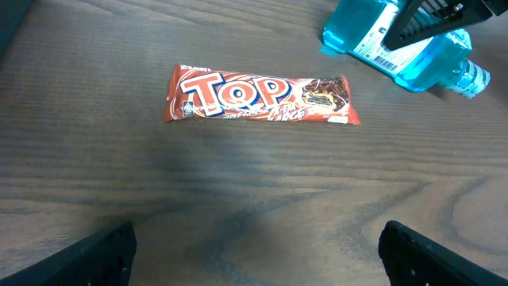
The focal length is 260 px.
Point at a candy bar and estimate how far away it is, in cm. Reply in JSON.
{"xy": [209, 94], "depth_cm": 20.7}
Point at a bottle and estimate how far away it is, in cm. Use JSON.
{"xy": [429, 63], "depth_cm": 27.2}
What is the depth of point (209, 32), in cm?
26.0
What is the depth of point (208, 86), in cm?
20.8
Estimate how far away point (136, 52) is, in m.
0.226
